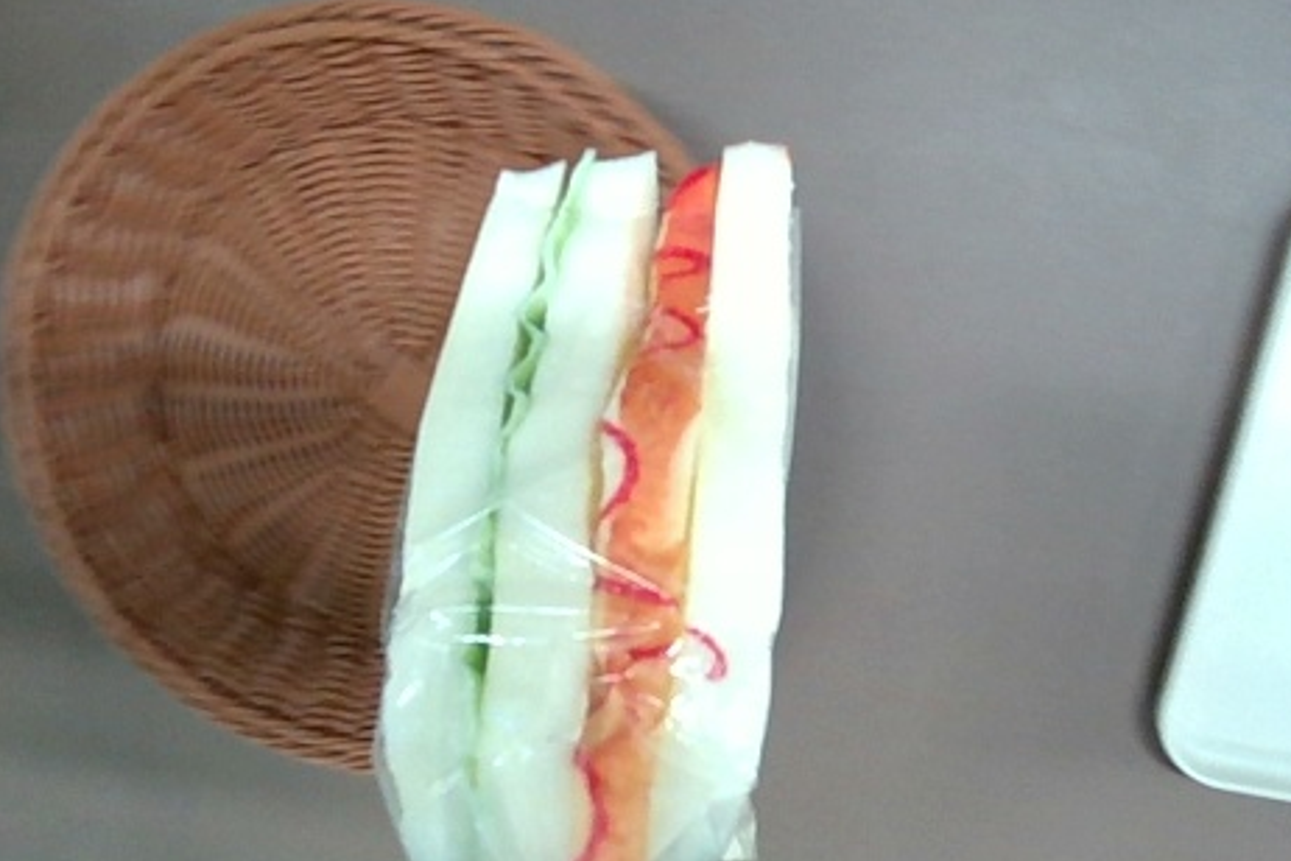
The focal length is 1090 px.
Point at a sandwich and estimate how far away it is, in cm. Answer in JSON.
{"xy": [602, 580], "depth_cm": 13.2}
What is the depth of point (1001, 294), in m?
0.44
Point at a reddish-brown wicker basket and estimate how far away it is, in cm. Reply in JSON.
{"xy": [205, 415], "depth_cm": 44.6}
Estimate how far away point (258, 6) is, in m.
0.42
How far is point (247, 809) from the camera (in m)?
0.50
